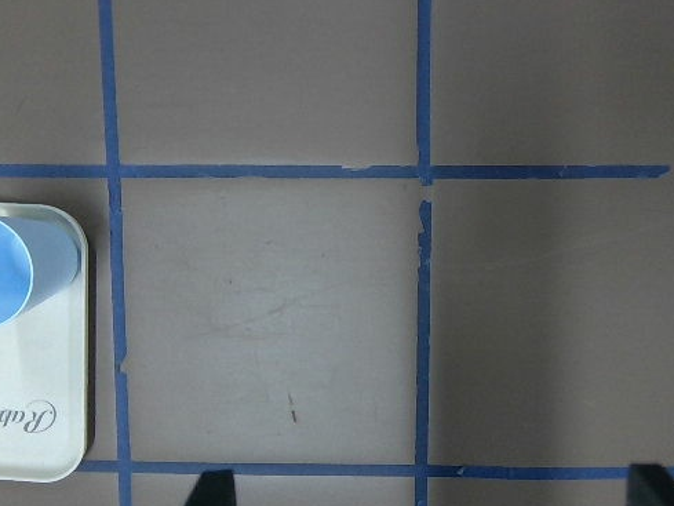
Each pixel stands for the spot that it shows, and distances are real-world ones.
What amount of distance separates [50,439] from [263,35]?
36.5cm

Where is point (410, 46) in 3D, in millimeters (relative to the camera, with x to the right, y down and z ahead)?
(55, -155, 477)

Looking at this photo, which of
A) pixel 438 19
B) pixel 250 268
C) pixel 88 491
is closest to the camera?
pixel 438 19

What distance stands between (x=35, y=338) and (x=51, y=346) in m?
0.015

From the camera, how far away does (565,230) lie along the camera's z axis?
48.2 cm

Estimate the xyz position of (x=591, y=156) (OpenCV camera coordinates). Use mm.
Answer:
(193, -73, 474)

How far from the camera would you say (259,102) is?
492 mm

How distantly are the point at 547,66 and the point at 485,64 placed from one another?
0.152ft

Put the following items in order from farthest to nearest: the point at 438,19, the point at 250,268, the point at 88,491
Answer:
the point at 88,491 → the point at 250,268 → the point at 438,19

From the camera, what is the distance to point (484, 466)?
509 mm

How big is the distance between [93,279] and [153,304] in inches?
2.03

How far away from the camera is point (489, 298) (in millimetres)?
493

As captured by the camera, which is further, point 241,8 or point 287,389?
point 287,389

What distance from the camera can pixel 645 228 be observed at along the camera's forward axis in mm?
476

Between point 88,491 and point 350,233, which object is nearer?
point 350,233

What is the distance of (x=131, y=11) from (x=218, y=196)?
152 millimetres

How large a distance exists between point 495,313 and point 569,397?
90 mm

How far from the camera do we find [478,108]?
0.478 metres

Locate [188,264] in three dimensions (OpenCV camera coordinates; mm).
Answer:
(-117, 9, 512)

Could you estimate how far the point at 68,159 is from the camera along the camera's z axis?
0.511 m

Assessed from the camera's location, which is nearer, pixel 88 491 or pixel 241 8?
pixel 241 8

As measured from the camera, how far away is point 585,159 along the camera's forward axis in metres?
0.475

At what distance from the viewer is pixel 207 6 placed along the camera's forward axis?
0.487 metres
